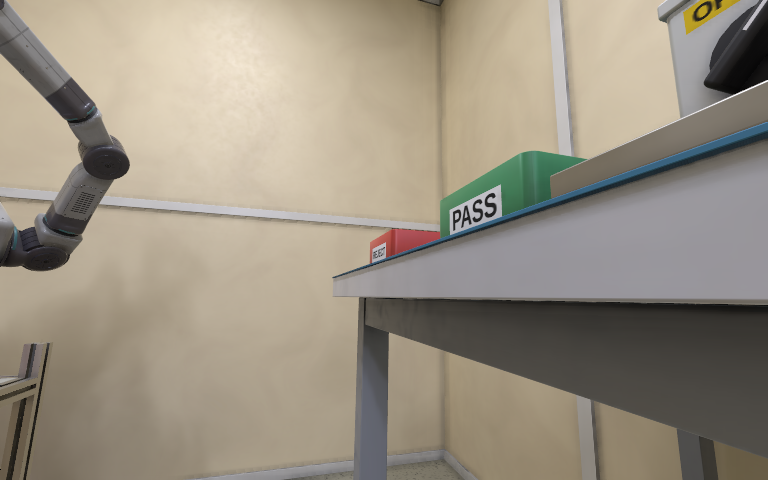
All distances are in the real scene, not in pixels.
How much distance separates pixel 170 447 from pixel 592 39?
2199 millimetres

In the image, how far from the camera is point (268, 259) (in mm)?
1679

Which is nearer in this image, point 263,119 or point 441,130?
point 263,119

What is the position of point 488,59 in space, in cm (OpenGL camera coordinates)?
(50.0, 86.3, -163.1)

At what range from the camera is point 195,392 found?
59.20 inches

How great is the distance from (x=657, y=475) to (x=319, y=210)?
1.563m

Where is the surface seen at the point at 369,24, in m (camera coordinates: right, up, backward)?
(-0.087, 1.298, -2.054)

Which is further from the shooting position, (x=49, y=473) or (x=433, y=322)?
(x=49, y=473)

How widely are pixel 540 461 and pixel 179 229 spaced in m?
1.736

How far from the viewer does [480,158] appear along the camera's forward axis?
1641mm

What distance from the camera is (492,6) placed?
5.340 feet

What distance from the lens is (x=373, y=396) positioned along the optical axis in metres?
0.493

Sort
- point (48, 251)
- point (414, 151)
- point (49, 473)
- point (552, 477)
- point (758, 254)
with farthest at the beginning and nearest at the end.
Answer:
1. point (414, 151)
2. point (49, 473)
3. point (552, 477)
4. point (48, 251)
5. point (758, 254)

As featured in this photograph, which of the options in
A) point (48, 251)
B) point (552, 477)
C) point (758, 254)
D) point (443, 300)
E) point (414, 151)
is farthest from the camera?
point (414, 151)

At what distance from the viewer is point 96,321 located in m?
1.440

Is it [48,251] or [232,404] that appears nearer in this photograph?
[48,251]

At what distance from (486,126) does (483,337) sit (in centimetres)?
157.6

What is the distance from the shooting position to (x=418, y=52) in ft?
6.973

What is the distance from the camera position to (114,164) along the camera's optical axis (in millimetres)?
924

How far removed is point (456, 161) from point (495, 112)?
14.78 inches

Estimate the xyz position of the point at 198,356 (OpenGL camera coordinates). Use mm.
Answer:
(-831, -522, -1528)

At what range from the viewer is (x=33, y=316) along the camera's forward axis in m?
1.383

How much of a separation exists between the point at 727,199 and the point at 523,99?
149.3 cm
